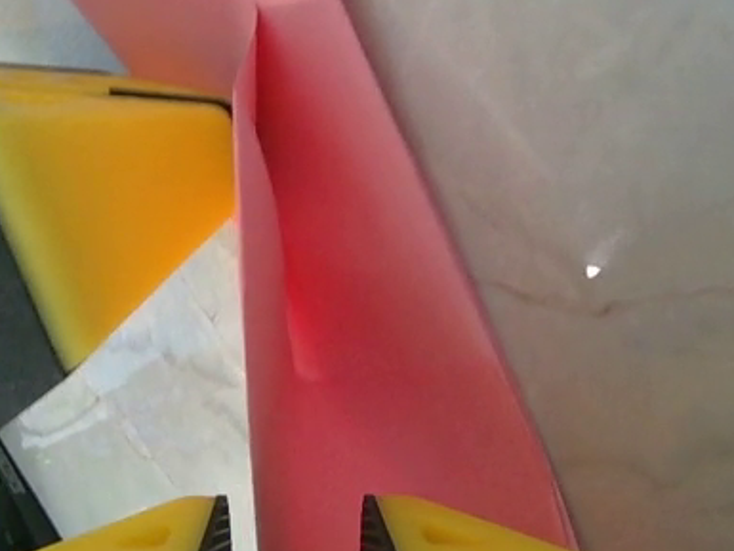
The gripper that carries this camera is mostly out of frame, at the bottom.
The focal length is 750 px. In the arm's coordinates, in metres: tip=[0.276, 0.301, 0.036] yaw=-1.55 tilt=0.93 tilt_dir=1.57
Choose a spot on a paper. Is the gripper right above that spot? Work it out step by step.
Paper: pixel (349, 326)
Spot straight below the gripper: (435, 451)
Offset right in the picture: about -0.018 m
Offset up in the picture: about 0.012 m
Picture right, in the arm's axes = (cos(yaw), sin(yaw)) = (cos(-1.55), sin(-1.55)) = (0.021, -1.000)
Picture up, in the arm's axes = (-sin(yaw), cos(yaw)) = (1.000, 0.021)
Move = offset right * picture right + offset up * picture up = -0.018 * (0.021, -1.000) + 0.012 * (1.000, 0.021) = (0.012, 0.018) m
New position = tip + move = (0.276, 0.301) + (0.012, 0.018) = (0.288, 0.319) m
Distance to move = sqrt(0.012^2 + 0.018^2) = 0.022 m
Lined up (within 0.02 m)? 0.022 >= 0.02, so no
